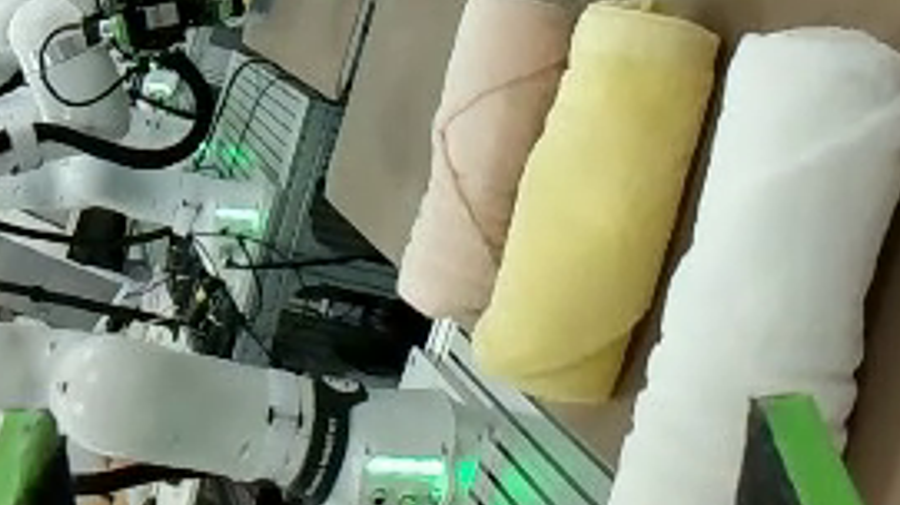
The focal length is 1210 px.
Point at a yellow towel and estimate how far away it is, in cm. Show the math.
Position in the image: (609, 164)
Endpoints: (540, 397), (658, 9)
Size in the image = sqrt((658 - 540)^2 + (397 - 9)^2) = 406 px
Actual size ≈ 21.3 cm
Depth = focal length * actual size / size in the image = 1210 * 21.3 / 406 = 63.5 cm
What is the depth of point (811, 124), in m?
0.44
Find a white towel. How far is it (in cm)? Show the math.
Position in the image: (821, 114)
Endpoints: (681, 265), (860, 314)
Size in the image = sqrt((860 - 681)^2 + (314 - 265)^2) = 186 px
Actual size ≈ 7.4 cm
Depth = focal length * actual size / size in the image = 1210 * 7.4 / 186 = 48.1 cm
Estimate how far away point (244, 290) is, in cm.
216.5
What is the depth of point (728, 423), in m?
0.44
